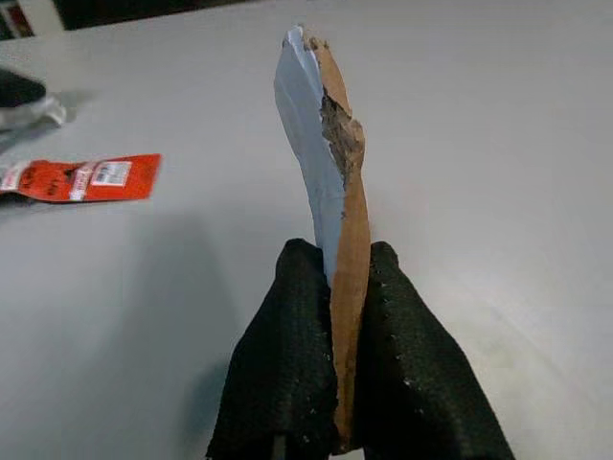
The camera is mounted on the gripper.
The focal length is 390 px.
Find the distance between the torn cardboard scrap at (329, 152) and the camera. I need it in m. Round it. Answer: ~0.08 meters.
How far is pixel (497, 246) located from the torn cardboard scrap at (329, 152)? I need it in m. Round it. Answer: ~0.14 meters.
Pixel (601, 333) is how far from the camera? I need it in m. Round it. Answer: ~0.15 meters.
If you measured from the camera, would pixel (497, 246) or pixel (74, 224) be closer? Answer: Pixel (497, 246).
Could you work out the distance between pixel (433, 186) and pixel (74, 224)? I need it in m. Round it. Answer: ~0.21 meters.
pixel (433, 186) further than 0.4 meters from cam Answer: No.
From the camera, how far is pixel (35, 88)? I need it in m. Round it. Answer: ~0.31 meters.
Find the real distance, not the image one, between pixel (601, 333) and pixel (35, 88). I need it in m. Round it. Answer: ~0.40 meters.
